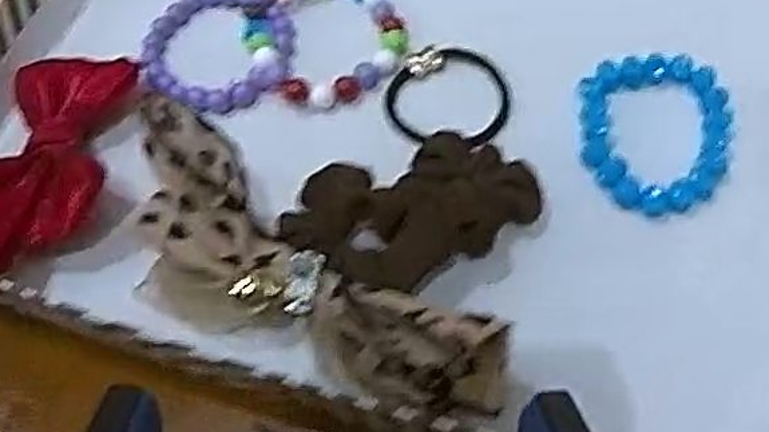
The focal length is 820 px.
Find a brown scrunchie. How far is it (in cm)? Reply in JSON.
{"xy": [446, 213], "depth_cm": 24.3}
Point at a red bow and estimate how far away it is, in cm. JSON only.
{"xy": [7, 206], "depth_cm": 28.1}
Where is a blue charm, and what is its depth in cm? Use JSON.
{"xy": [661, 68], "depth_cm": 27.9}
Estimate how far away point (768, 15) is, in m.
0.289
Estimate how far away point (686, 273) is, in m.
0.241
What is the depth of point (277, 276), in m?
0.248
